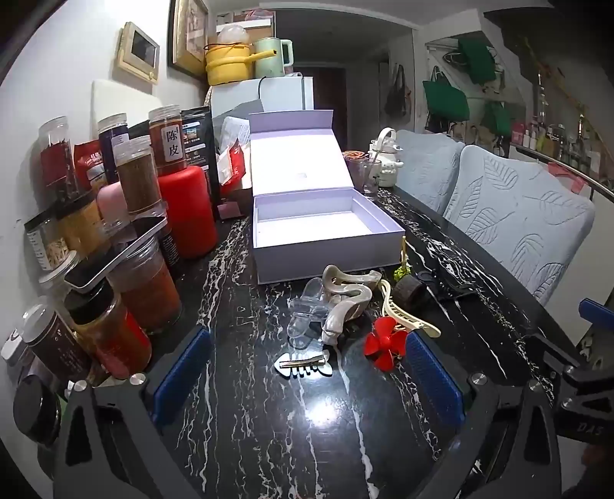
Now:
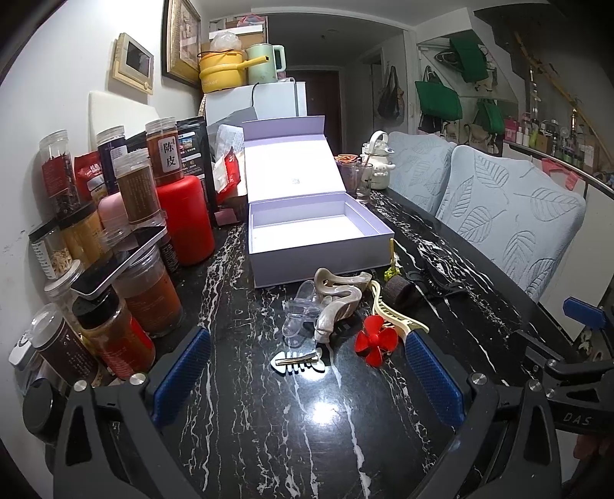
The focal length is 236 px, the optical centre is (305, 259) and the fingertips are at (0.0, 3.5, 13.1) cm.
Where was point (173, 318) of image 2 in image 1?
[171, 314]
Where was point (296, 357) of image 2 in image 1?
[302, 359]
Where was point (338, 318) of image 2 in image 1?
[347, 318]
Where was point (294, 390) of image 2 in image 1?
[299, 394]
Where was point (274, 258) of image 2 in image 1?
[280, 253]
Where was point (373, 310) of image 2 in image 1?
[382, 311]
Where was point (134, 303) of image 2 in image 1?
[130, 297]
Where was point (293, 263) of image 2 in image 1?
[299, 259]
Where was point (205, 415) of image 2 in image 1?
[204, 419]
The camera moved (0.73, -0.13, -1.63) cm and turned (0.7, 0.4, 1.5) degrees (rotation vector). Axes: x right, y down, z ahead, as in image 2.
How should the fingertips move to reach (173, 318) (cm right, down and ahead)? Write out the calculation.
Match in image 1: (171, 314)
Lens distortion: too large to triangulate
Estimated depth ≈ 27.1 cm
Right of the camera ≈ -17.5 cm
Down from the camera ≈ 7.7 cm
From the fingertips = (right, down, depth) − fingertips = (-17.5, 7.7, 27.1) − (0.0, 3.5, 13.1) = (-17.5, 4.2, 14.0) cm
Between the fingers? no
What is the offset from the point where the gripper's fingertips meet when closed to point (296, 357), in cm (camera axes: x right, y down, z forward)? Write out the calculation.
Match in image 1: (302, 359)
Lens distortion: small
With the camera's turn undone = (302, 359) rotated by (-0.7, -0.4, -1.5) degrees = (303, 362)
Parallax in x = 303 − 296 = 7 px, too small to triangulate
Estimated depth ≈ 23.3 cm
Right of the camera ≈ -0.9 cm
Down from the camera ≈ 10.3 cm
From the fingertips = (right, down, depth) − fingertips = (-0.9, 10.3, 23.3) − (0.0, 3.5, 13.1) = (-0.9, 6.8, 10.2) cm
Between the fingers? no
